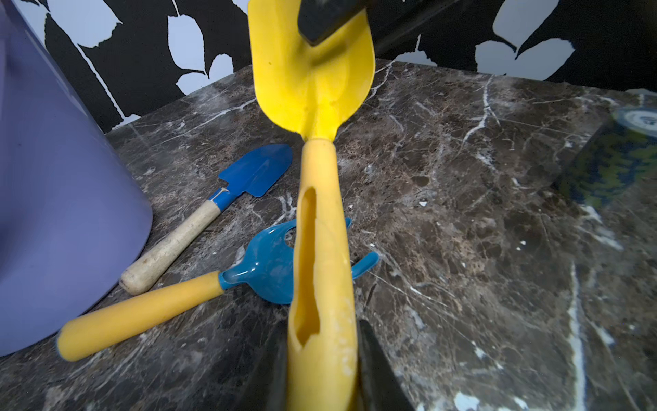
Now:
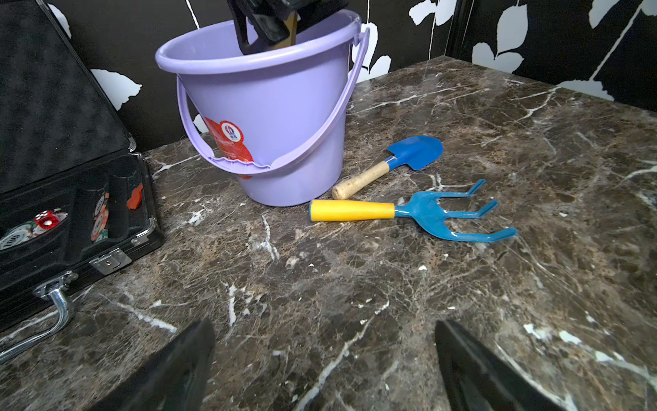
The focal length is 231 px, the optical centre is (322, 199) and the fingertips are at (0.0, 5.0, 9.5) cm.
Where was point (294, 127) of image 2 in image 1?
out of view
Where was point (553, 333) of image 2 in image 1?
[447, 405]
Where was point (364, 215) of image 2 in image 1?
[173, 311]
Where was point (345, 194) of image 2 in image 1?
[142, 280]
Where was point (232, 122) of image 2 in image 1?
out of view
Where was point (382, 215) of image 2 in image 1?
[203, 298]
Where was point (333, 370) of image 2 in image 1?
out of view
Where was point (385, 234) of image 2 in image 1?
[214, 326]
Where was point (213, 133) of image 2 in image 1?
out of view
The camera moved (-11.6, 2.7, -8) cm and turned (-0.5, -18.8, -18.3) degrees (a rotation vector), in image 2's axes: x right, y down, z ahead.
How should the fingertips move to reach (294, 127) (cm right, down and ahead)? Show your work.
Same point in image 1: out of view, so can't triangulate
Depth by eye ≈ 22.3 cm
Right of the camera ≈ -2.8 cm
Down from the camera ≈ -6.5 cm
Offset = (right, down, depth) − fingertips = (-2.8, -6.5, 22.3) − (0.0, 5.0, 9.5) = (-2.8, -11.5, 12.8) cm
Between the fingers? no
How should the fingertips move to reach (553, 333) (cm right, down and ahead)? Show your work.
Same point in image 1: (447, 405)
Lens distortion: small
Corrected for the turn = (447, 405) rotated by (0.5, 18.8, 18.3) degrees = (469, 493)
Disparity in y = 493 − 333 = 160 px
Pixels from centre = 493 − 199 = 294 px
Depth = (focal length × move down − pixels from centre × move ahead) / disparity = (231 × 2.7 − 294 × (-8)) / 160 = (623.7 − (-2352)) / 160 = 2975.7 / 160 = 18.6 cm
Right of the camera ≈ 18.7 cm
Down from the camera ≈ 10.1 cm
Offset = (right, down, depth) − fingertips = (18.7, 10.1, 18.6) − (0.0, 5.0, 9.5) = (18.7, 5.1, 9.1) cm
Between the fingers? no
